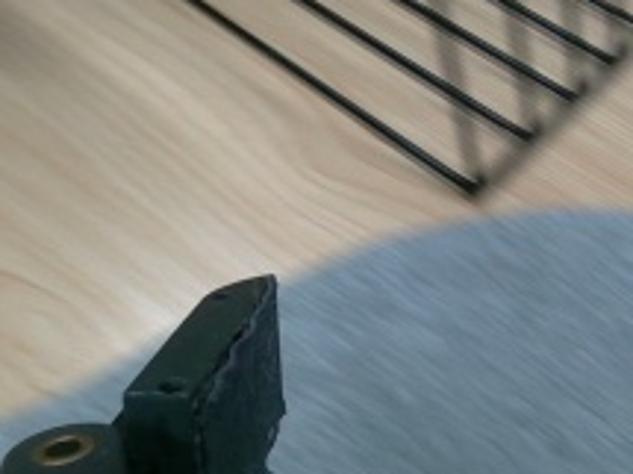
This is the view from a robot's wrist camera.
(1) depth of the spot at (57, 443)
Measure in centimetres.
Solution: 6.8
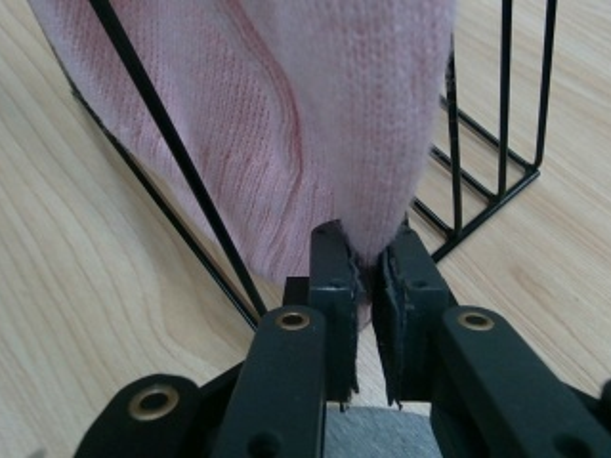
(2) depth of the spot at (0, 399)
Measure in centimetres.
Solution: 15.4
